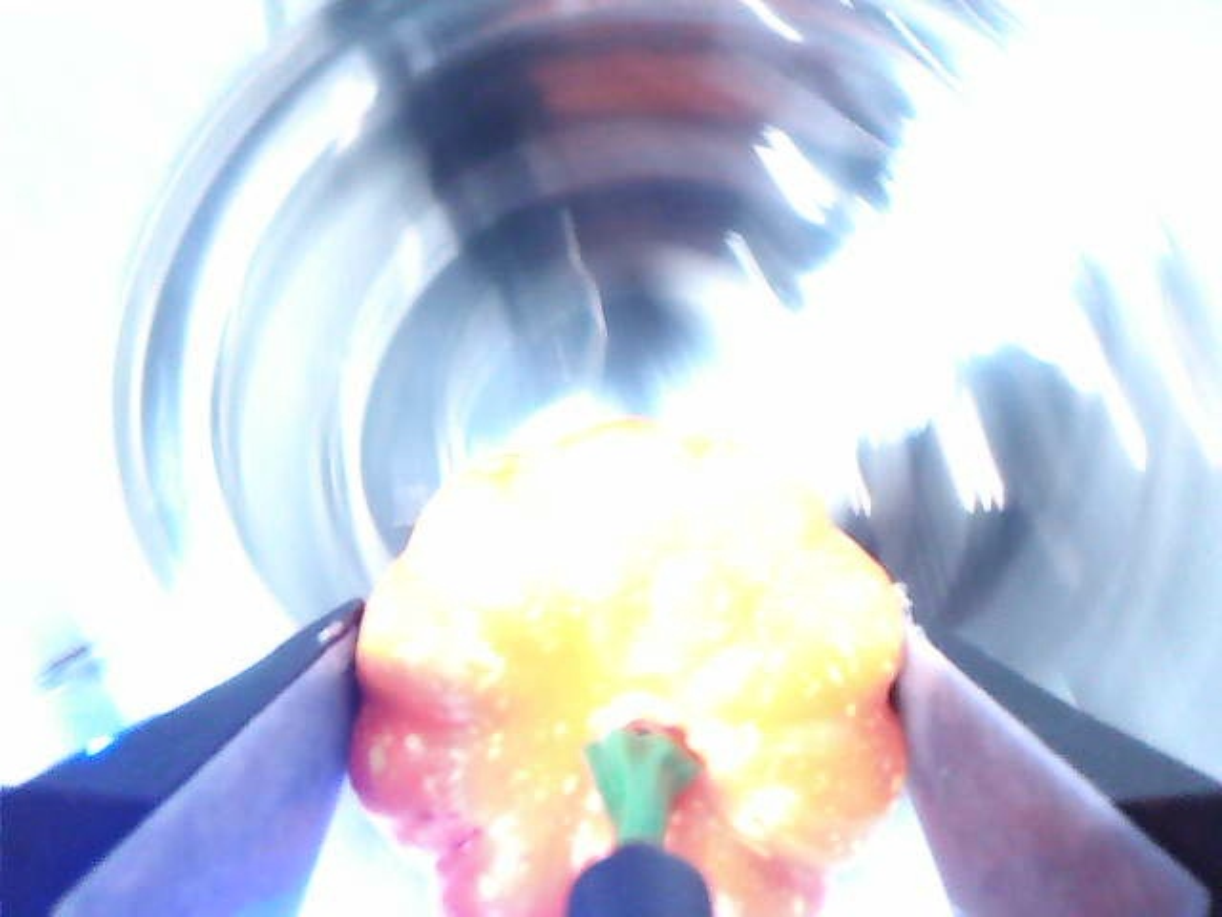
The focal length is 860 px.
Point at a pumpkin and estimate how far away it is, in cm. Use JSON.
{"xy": [631, 667], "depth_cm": 10.9}
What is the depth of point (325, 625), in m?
0.117
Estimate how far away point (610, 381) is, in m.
0.286
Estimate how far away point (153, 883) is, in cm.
8.1
